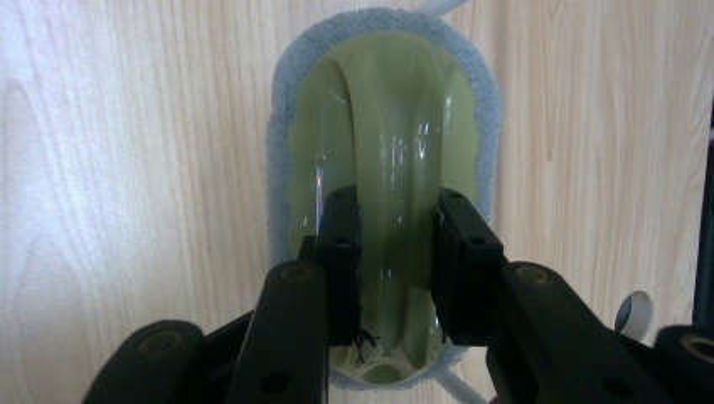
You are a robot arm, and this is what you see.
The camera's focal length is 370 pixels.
[INFO] farther from lens, pixel (223,63) or the scrubbing brush at (383,169): Pixel (223,63)
[INFO] depth at pixel (431,169): 9 centimeters
[INFO] estimated 3D distance, the scrubbing brush at (383,169) to pixel (391,253): 2 centimeters
[INFO] 3D dist pixel (223,63) to pixel (544,287): 16 centimeters
[INFO] sensor-to-pixel (544,287) distance: 7 centimeters
[INFO] range to pixel (61,41): 14 centimeters
[INFO] pixel (90,318) to pixel (61,41) dist: 11 centimeters
[INFO] pixel (90,318) camera depth: 16 centimeters
